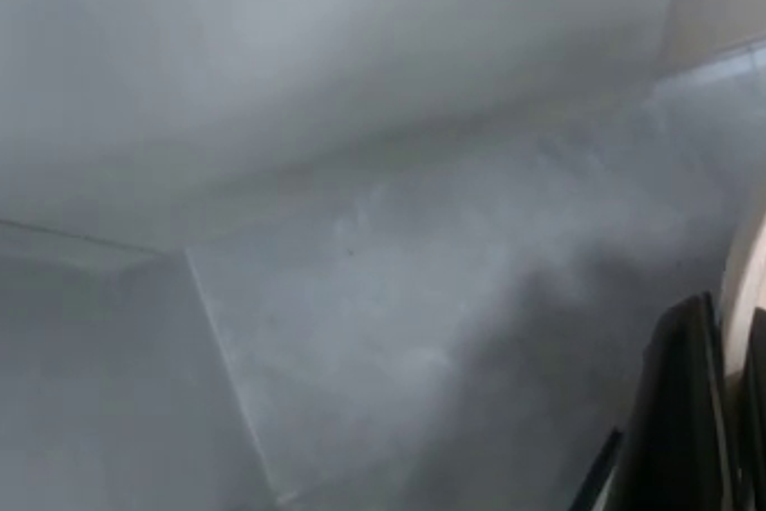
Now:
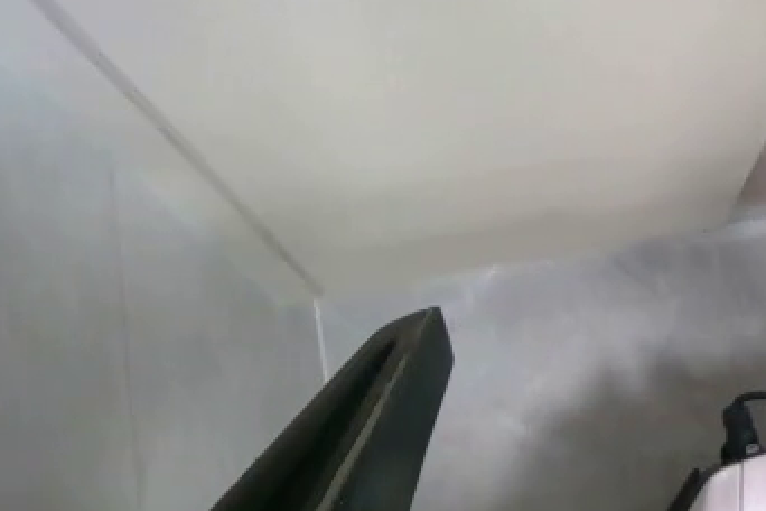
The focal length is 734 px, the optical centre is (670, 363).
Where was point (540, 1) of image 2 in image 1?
out of view
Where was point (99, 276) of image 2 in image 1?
out of view
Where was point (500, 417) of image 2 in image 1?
[419, 350]
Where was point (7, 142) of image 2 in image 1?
out of view
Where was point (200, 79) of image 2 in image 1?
out of view
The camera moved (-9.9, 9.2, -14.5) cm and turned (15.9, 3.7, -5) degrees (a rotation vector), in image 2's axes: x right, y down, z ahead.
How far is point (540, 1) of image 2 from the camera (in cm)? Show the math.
Same point in image 1: out of view, so can't triangulate
Depth ≈ 33.9 cm
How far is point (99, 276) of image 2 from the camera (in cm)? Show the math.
Same point in image 1: out of view, so can't triangulate
Depth ≈ 38.5 cm
